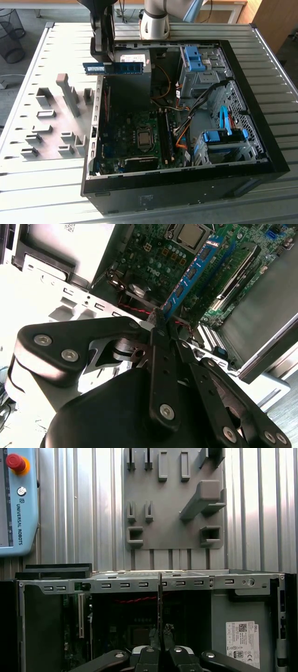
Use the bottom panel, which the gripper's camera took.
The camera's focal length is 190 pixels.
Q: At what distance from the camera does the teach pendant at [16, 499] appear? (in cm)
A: Approximately 35.3 centimeters.
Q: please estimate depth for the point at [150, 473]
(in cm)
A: 38.3 centimeters, roughly.
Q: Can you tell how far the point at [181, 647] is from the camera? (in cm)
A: The depth is 11.6 centimeters.
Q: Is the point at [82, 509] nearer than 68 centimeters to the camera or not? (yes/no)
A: yes
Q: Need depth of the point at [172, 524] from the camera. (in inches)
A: Looks like 15.2 inches.
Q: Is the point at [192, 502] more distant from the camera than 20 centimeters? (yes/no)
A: yes
